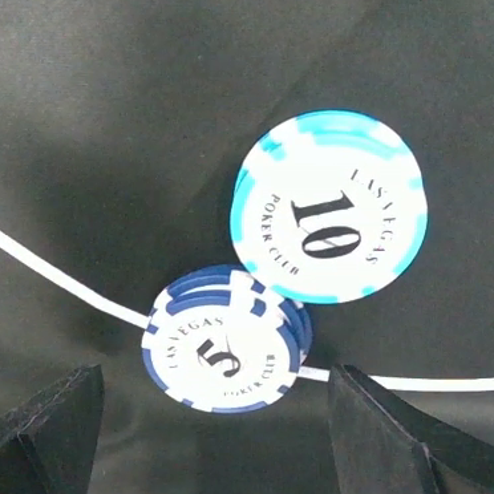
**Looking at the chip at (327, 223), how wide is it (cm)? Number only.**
3.9

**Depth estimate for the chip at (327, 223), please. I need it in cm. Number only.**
11.8

